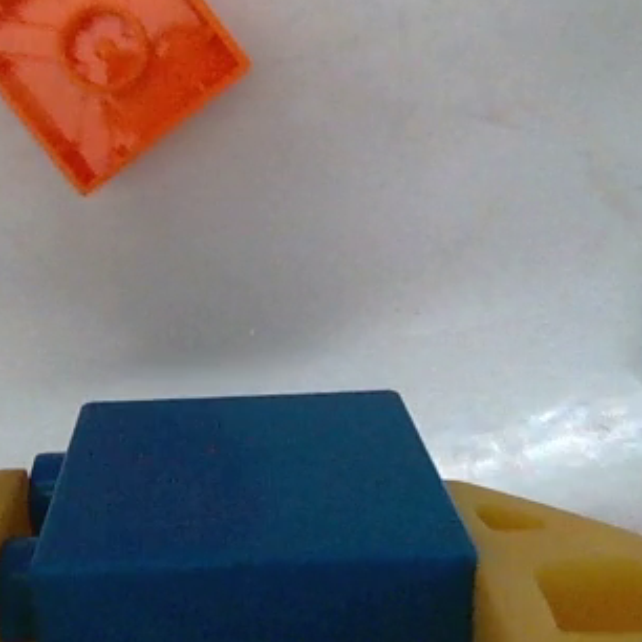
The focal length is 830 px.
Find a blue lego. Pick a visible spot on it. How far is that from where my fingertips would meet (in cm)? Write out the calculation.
Where the fingertips would meet: at (235, 524), depth ≈ 9.4 cm
Blue lego: at (246, 559), depth ≈ 6.6 cm
Forward = object depth - fingertip depth = 6.6 - 9.4 = -2.8 cm
Right of the fingertips ≈ 0.0 cm
Down from the fingertips ≈ -0.7 cm
Total distance = sqrt(forward^2 + right^2 + down^2) = sqrt((-2.8)^2 + 0.0^2 + (-0.7)^2) = 2.9 cm
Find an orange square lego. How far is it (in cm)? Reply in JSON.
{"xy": [97, 40], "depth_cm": 12.4}
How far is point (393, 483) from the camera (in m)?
0.077
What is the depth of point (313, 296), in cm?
13.9
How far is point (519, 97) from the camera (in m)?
0.135
